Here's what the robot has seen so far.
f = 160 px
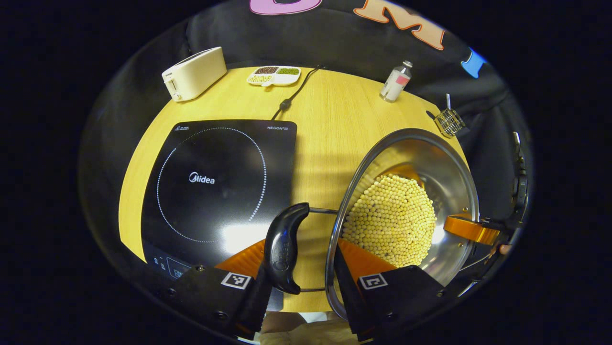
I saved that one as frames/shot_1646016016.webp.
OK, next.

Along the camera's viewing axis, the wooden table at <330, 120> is 10.6 inches out.
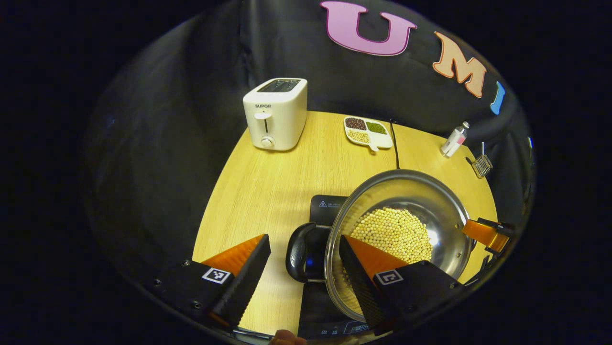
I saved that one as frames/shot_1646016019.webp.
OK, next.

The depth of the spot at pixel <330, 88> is 16.9 inches.
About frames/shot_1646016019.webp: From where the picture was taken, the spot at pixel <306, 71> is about 15.7 inches away.
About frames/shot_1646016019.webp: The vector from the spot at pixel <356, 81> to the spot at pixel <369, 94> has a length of 2.4 inches.
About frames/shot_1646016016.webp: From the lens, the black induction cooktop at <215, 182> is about 6.1 inches away.
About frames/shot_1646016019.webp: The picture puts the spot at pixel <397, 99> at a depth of 14.7 inches.
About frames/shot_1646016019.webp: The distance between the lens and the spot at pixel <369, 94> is 15.6 inches.
